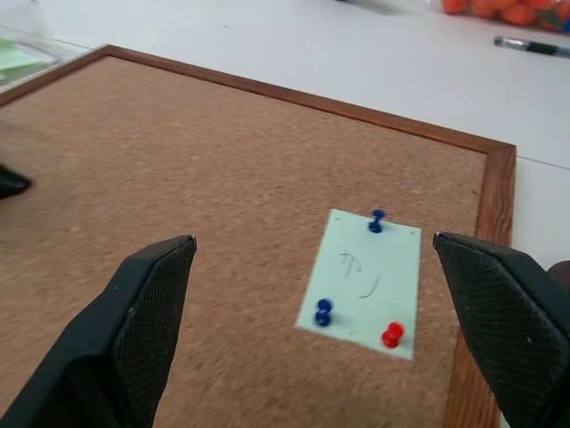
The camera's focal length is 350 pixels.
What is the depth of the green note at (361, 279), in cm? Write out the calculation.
True span ~ 5.2 cm
Endpoints: (314, 266), (417, 295)
Span in the image = sqrt((417 - 314)**2 + (295 - 266)**2) = 107 px
Depth = focal length * true span / span in the image = 350 * 5.2 / 107 = 17.0 cm
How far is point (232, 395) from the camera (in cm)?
13.6
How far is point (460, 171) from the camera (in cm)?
23.4
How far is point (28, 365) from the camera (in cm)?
14.4
